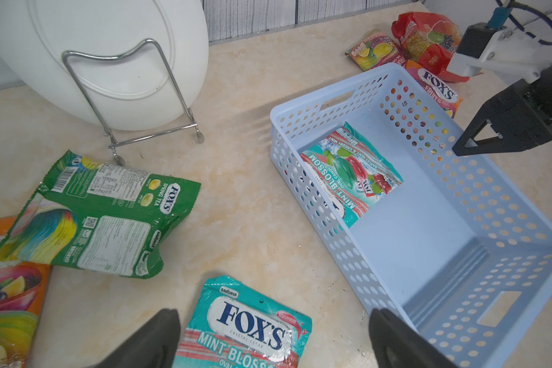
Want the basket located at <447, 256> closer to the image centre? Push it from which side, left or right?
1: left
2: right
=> 2
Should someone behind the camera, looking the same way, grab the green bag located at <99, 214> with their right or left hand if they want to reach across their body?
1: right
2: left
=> 1
